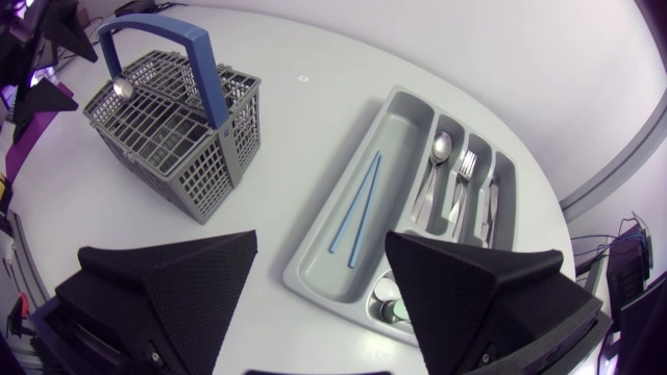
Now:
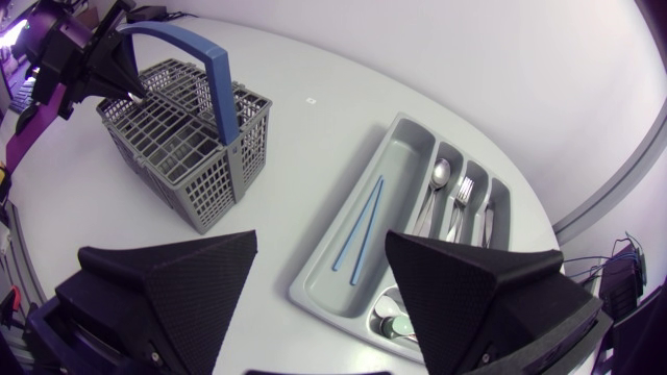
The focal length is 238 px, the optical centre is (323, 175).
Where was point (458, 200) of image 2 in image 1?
[460, 175]
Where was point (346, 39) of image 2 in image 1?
[338, 14]
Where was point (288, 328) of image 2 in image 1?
[285, 315]
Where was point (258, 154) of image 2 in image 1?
[252, 135]
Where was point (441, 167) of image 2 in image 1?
[441, 140]
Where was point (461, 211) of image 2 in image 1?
[464, 187]
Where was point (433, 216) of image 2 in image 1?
[434, 192]
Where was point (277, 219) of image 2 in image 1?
[270, 201]
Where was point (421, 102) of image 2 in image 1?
[419, 75]
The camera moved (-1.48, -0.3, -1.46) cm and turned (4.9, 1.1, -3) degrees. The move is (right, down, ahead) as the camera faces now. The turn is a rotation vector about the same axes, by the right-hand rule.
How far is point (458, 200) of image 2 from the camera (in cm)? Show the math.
Same point in image 1: (460, 175)
Lens distortion: too large to triangulate
Estimated depth: about 37.5 cm
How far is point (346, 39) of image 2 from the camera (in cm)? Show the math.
Same point in image 1: (338, 14)
Lens distortion: too large to triangulate
Estimated depth: about 59.8 cm
